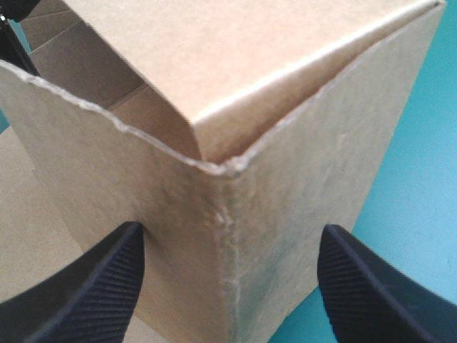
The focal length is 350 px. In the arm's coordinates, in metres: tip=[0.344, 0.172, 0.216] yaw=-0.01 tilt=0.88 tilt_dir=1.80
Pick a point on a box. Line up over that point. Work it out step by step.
Box: at (232, 130)
Where the gripper would land: (231, 247)
Gap right in the image ≈ 0.013 m
Gap up in the image ≈ 0.018 m
Image right, in the arm's axes = (cos(yaw), sin(yaw)) = (cos(-0.01), sin(-0.01)) = (1.000, -0.010)
Image up, in the arm's axes = (-sin(yaw), cos(yaw)) = (0.010, 1.000)
Move = gap right × image right + gap up × image up = 0.013 × (1.000, -0.010) + 0.018 × (0.010, 1.000) = (0.013, 0.018) m
Goal = tip + move = (0.344, 0.172) + (0.013, 0.018) = (0.357, 0.190) m
Length of the move = √(0.013² + 0.018²) = 0.022 m
Already lined up (within 0.02 m)? 0.022 ≥ 0.02, so no
